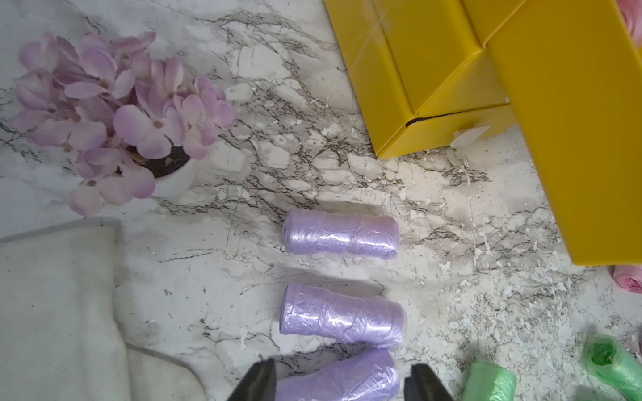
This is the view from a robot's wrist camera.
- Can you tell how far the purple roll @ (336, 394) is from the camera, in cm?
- 21.7 centimeters
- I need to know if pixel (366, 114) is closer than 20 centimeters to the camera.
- No
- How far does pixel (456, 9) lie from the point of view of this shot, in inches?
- 7.4 inches
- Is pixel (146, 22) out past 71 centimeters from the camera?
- No
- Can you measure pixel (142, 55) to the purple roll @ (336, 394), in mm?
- 236 millimeters
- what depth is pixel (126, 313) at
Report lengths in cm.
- 22.5 centimeters
